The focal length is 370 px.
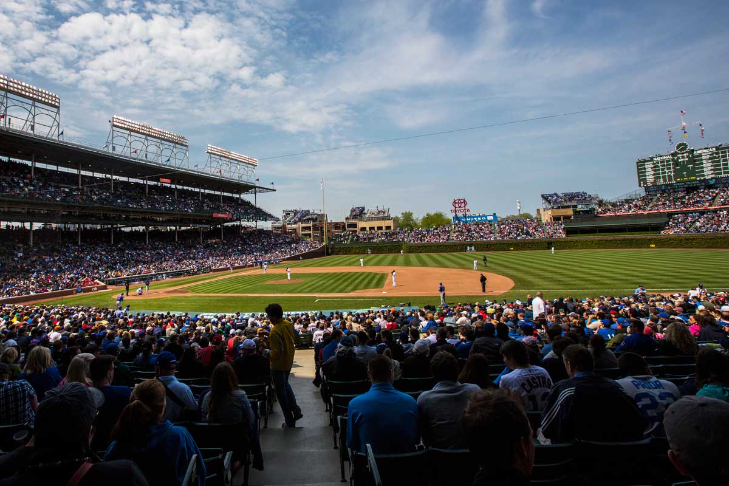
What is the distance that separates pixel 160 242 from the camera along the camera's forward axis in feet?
201

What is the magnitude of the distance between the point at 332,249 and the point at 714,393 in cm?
7125

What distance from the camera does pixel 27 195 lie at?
4259 cm

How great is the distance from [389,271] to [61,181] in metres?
47.1

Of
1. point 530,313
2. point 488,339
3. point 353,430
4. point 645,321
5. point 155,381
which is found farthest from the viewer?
point 530,313

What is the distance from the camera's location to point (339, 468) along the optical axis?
16.7 feet

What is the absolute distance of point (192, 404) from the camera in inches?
188

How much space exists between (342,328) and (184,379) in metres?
5.96

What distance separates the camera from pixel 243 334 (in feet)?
34.8

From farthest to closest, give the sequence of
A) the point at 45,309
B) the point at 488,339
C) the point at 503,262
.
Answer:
the point at 503,262 > the point at 45,309 > the point at 488,339

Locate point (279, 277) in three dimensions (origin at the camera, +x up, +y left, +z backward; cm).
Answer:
(-388, 964, -4131)

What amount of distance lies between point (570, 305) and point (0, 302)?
41.9m

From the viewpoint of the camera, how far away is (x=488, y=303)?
1795cm

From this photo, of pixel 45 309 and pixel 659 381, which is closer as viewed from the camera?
pixel 659 381

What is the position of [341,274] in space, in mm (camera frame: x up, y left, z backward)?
(-3532, 2523, -40500)

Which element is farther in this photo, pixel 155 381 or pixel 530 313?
pixel 530 313

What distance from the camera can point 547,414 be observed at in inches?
153

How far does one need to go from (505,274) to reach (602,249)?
1161 inches

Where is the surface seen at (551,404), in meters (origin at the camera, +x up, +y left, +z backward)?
(-1.73, -2.01, -3.92)

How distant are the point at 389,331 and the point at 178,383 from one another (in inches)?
189

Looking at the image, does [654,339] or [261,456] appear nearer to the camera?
[261,456]

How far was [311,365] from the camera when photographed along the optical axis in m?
11.6

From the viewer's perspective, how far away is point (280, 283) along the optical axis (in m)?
36.2
